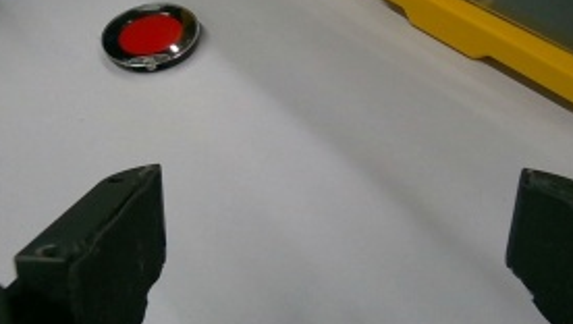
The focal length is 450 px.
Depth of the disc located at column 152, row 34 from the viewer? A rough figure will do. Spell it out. Twenty-nine centimetres
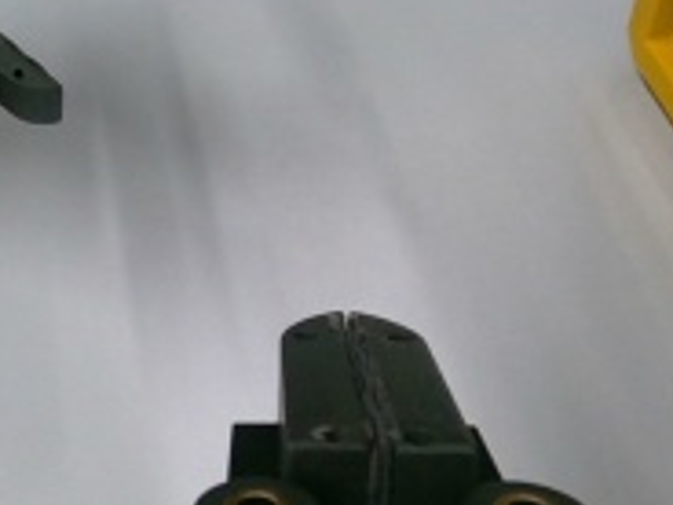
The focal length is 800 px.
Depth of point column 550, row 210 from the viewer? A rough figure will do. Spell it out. Thirty-two centimetres
